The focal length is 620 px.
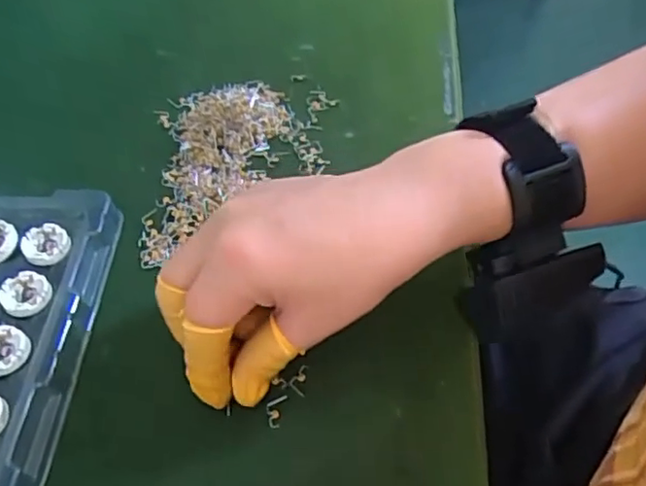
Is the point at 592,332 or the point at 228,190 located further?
the point at 592,332

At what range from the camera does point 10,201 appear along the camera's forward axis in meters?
0.344

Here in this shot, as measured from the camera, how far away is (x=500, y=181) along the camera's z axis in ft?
0.809

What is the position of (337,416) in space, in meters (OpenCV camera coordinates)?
(0.006, 0.077, 0.273)

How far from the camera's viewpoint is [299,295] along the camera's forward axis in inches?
9.30

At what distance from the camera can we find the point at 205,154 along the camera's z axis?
373mm

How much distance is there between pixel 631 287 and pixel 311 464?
338mm

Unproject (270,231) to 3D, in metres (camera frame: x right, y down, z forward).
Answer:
(-0.019, -0.004, 0.230)

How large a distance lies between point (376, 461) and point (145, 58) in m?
0.340

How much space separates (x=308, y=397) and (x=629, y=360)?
0.215 metres

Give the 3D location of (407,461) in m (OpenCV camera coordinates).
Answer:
(0.036, 0.092, 0.259)

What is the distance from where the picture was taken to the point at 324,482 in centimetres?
25.4

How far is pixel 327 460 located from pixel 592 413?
177 millimetres

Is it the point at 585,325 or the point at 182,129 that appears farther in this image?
the point at 585,325

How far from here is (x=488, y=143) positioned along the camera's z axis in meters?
0.249

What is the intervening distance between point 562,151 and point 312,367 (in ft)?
0.468

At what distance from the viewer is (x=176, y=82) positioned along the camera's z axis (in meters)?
0.445

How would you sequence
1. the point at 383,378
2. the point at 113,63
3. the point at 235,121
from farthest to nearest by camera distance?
the point at 113,63 > the point at 235,121 > the point at 383,378

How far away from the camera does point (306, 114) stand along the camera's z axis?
1.331 feet

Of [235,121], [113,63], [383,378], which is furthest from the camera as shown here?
[113,63]

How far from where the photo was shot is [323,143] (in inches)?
15.10

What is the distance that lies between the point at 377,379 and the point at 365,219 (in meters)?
0.088

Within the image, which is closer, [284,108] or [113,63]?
[284,108]
